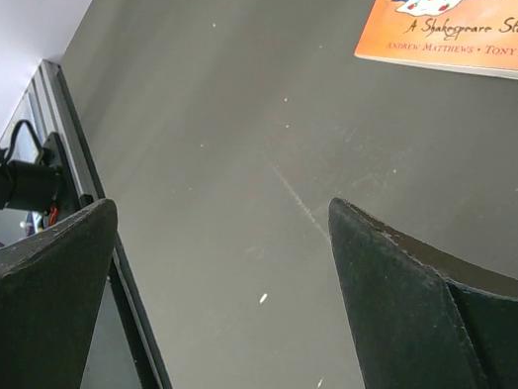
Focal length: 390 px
How distant is the orange book near (462, 3) from the gripper fingertips, in meters? Tell me briefly.
About 0.176 m from the orange book near (462, 3).
